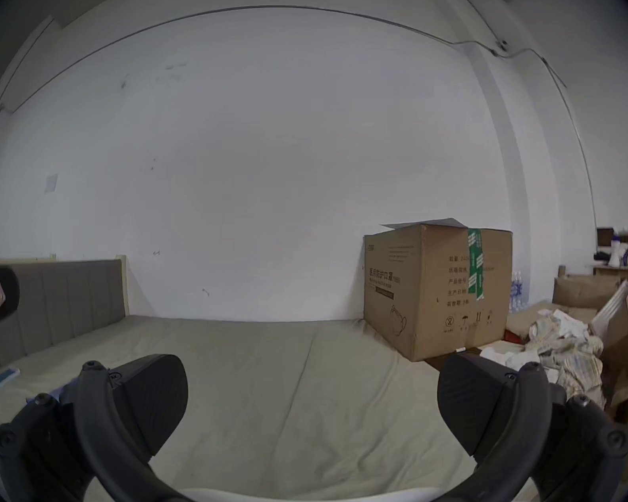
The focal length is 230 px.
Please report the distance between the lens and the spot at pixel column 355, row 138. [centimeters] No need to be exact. 130 centimeters
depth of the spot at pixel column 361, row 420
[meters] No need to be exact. 0.42 meters
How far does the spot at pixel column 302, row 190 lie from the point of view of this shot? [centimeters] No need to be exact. 126 centimeters
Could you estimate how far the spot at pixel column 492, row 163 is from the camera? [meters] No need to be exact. 1.43 meters
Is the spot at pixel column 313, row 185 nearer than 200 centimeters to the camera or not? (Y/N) Y
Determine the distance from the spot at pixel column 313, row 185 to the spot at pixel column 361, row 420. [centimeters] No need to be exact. 116 centimeters
